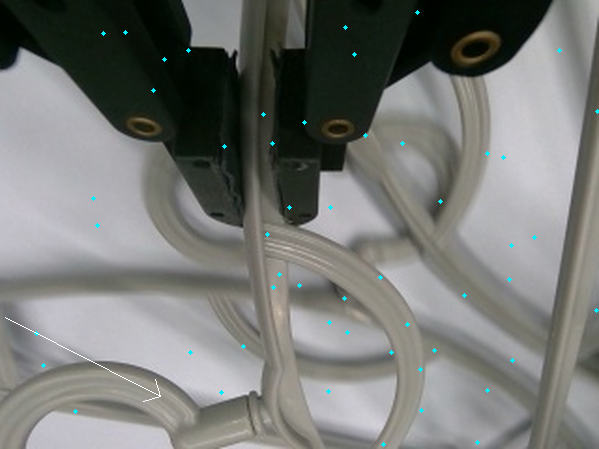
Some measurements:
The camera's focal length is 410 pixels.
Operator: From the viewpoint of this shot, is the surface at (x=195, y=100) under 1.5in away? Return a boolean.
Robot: false
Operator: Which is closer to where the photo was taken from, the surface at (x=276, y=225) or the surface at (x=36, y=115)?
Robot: The surface at (x=276, y=225) is nearer.
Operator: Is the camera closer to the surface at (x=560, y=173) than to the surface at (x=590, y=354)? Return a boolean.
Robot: true
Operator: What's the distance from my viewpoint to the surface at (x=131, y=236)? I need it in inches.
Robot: The surface at (x=131, y=236) sits about 7.0in away.
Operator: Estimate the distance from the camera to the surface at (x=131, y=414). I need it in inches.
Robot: 8.5in, roughly.
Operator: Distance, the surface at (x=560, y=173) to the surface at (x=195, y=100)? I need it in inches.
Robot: Around 6.5in, point to point.
